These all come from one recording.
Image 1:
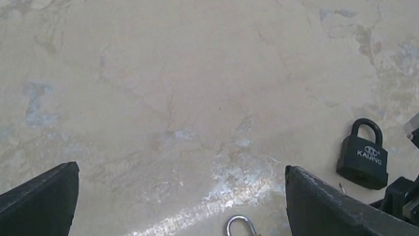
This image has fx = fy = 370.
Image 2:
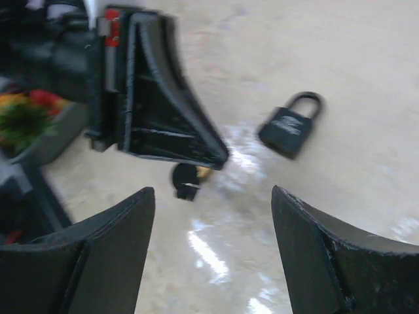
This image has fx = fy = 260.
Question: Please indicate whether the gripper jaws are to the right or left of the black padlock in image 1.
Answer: left

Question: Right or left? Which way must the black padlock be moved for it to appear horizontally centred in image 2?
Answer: left

